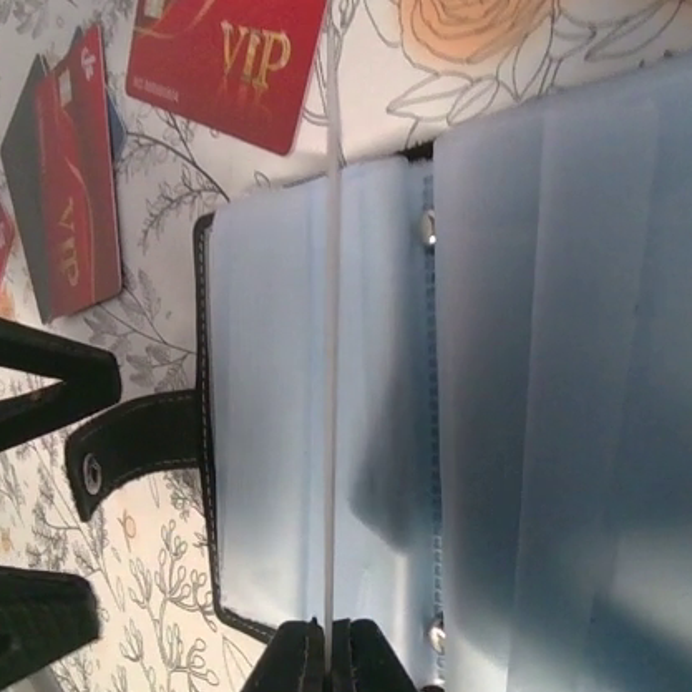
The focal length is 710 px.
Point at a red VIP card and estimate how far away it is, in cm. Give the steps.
Pixel: (73, 112)
Endpoints: (69, 52), (86, 307)
Apparent size = sqrt((86 - 69)^2 + (307 - 52)^2) = 256 px
Actual size ≈ 8.7 cm
Depth = focal length * actual size / apparent size = 710 * 8.7 / 256 = 24.1 cm
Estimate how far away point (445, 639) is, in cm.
12.2
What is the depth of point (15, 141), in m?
0.28
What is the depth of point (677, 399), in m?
0.09
